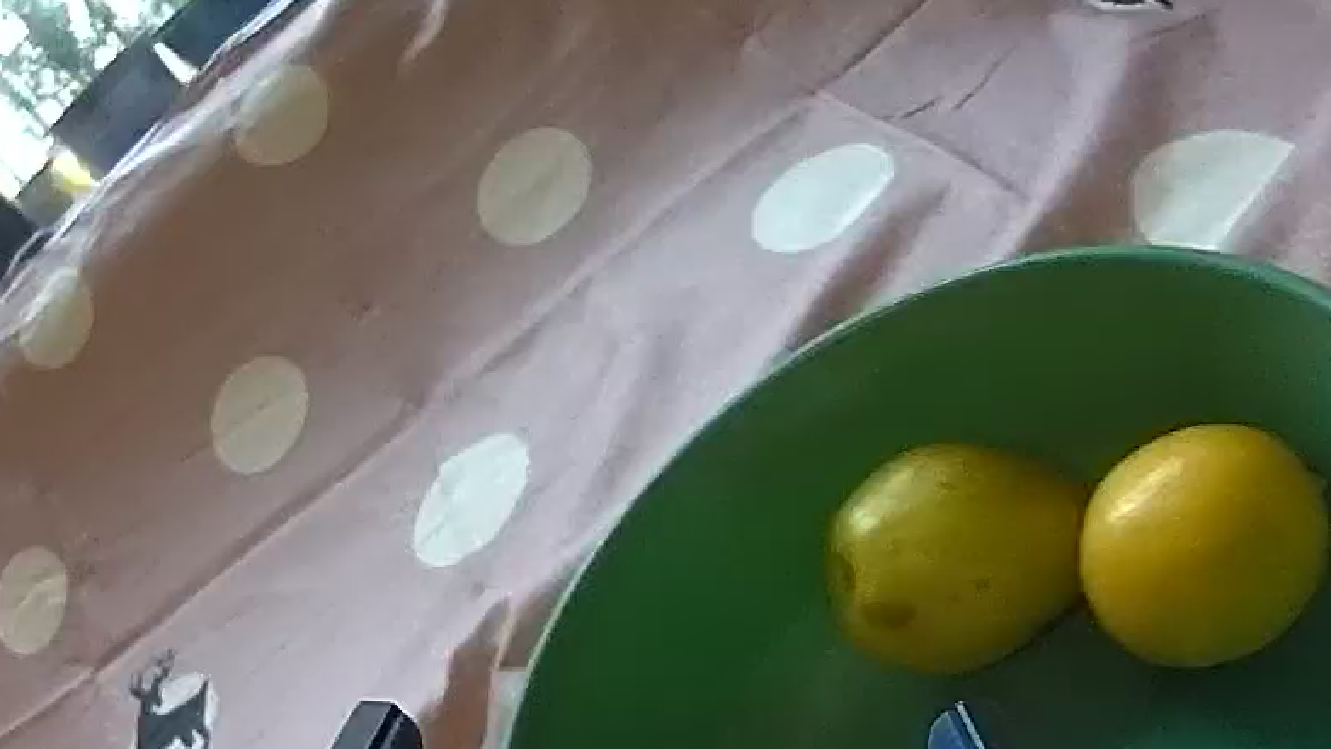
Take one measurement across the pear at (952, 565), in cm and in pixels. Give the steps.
Actual size ≈ 5.3 cm
Edge pixels: (944, 673), (963, 444)
Apparent size = √((963 - 944)² + (673 - 444)²) = 230 px
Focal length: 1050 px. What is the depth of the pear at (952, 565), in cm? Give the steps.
Distance from the camera = focal length × actual size / apparent size = 1050 × 5.3 / 230 = 24.2 cm
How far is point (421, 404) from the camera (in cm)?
51.7
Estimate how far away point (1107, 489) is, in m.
0.213
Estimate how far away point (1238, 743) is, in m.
0.197
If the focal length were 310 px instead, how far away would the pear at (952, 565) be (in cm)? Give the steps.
Distance from the camera = focal length × actual size / apparent size = 310 × 5.3 / 230 = 7.1 cm
